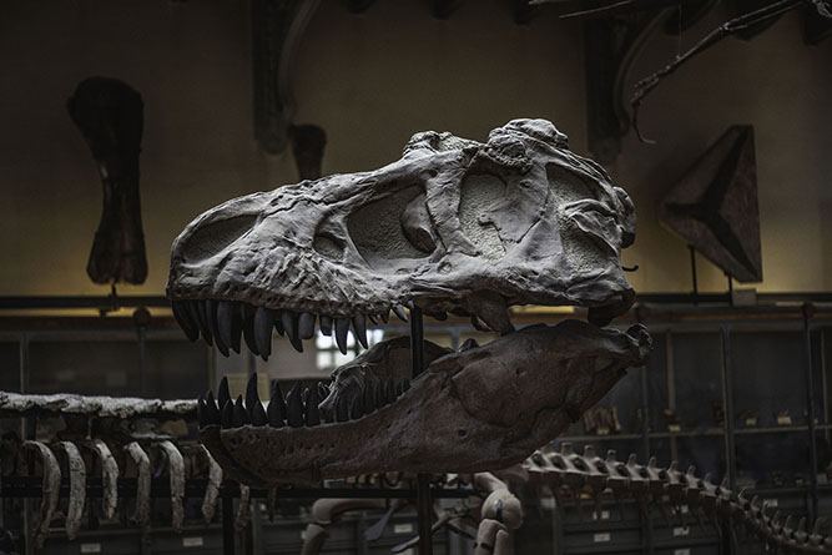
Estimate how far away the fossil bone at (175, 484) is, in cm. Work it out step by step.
Edge pixels: (164, 440), (180, 528)
Actual size ≈ 36.2 cm
Size in the image = sqrt((180 - 164)^2 + (528 - 440)^2) = 89 px
Focal length ≈ 1280 px
Depth = focal length * actual size / size in the image = 1280 * 36.2 / 89 = 520.6 cm
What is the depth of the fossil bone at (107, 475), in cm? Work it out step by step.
Edge pixels: (98, 439), (112, 520)
Actual size ≈ 32.1 cm
Size in the image = sqrt((112 - 98)^2 + (520 - 439)^2) = 82 px
Depth = focal length * actual size / size in the image = 1280 * 32.1 / 82 = 501.1 cm
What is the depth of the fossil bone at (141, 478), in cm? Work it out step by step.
Edge pixels: (135, 441), (145, 523)
Actual size ≈ 33.0 cm
Size in the image = sqrt((145 - 135)^2 + (523 - 441)^2) = 83 px
Depth = focal length * actual size / size in the image = 1280 * 33.0 / 83 = 508.9 cm
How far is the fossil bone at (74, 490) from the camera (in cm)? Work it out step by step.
Edge pixels: (69, 441), (74, 537)
Actual size ≈ 37.5 cm
Size in the image = sqrt((74 - 69)^2 + (537 - 441)^2) = 96 px
Depth = focal length * actual size / size in the image = 1280 * 37.5 / 96 = 500.0 cm
